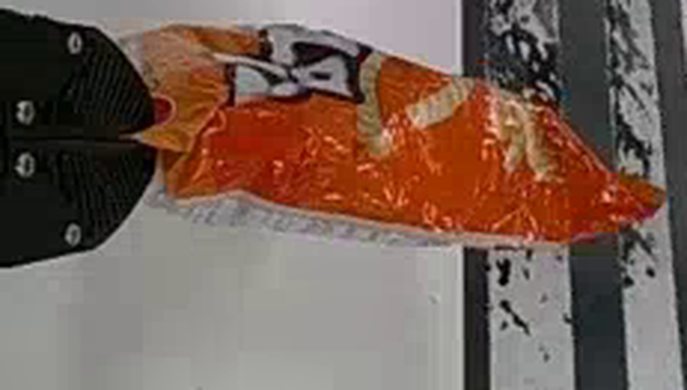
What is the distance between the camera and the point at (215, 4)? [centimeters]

approx. 38.7 centimeters

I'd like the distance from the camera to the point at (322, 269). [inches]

approx. 16.5 inches

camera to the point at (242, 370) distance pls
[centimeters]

approx. 37.5 centimeters

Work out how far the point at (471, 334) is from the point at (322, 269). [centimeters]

approx. 130.6 centimeters

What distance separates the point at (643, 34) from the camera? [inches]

approx. 100.3 inches

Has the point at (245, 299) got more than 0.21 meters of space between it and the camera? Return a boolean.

true

